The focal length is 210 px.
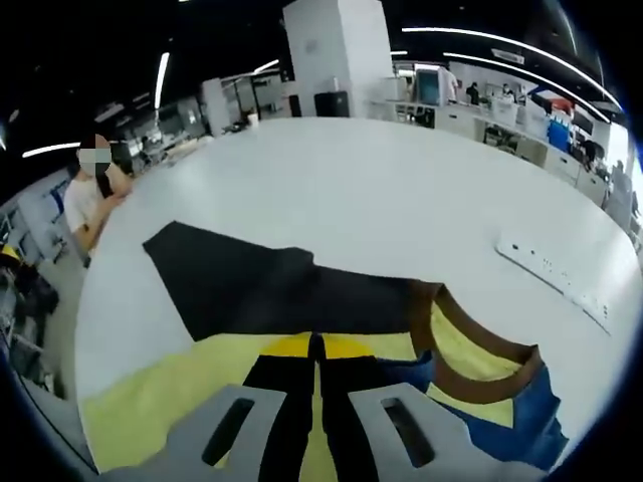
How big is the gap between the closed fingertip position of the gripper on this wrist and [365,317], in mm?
49

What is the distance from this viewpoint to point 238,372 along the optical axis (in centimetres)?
13.7

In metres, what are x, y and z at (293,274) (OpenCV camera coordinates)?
(-0.023, 0.031, 0.200)

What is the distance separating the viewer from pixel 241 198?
14.86 inches

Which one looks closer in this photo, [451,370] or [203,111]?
[451,370]

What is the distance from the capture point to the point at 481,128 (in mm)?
2512

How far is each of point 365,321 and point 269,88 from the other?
6.737 m

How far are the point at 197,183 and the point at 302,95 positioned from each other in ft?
9.398

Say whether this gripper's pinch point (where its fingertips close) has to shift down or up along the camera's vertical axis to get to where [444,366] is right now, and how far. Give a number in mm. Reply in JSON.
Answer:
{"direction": "down", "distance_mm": 37}

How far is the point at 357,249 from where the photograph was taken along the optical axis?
0.233 m

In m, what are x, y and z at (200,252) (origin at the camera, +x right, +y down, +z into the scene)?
(-0.166, 0.015, 0.269)

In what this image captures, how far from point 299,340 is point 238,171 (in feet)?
1.679

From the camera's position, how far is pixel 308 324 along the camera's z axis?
0.167 metres

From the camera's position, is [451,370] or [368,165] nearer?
[451,370]

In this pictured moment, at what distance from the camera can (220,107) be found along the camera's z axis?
507.7 cm

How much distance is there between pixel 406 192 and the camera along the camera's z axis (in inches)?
12.30

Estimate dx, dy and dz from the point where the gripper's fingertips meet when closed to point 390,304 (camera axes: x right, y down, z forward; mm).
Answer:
(51, -2, 42)

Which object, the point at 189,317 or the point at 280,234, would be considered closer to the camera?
the point at 189,317

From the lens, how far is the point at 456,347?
0.412 feet

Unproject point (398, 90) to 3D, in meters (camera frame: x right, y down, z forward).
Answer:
(0.860, -1.619, 1.739)

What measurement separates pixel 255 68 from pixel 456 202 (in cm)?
689.2

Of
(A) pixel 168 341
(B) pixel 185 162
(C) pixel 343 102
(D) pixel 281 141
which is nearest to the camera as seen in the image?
(A) pixel 168 341

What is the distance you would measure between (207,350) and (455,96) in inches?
158.11

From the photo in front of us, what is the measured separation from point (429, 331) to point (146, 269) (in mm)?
384

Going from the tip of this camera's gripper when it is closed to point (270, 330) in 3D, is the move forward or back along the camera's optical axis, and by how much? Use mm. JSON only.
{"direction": "forward", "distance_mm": 36}

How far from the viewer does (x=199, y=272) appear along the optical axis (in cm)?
23.7

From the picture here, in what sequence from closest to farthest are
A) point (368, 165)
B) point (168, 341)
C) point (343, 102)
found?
point (168, 341)
point (368, 165)
point (343, 102)
